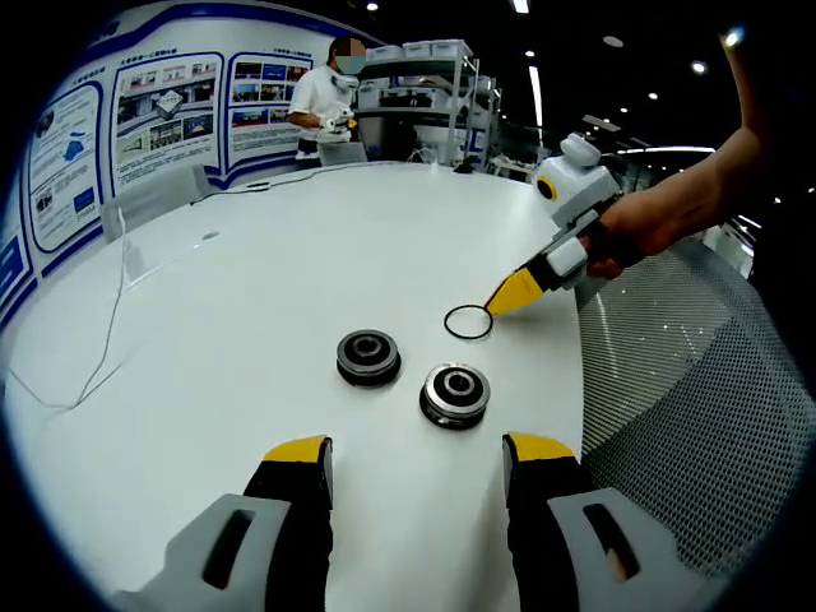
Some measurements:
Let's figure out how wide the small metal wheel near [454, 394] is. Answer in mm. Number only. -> 39
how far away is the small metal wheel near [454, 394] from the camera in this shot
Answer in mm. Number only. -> 152
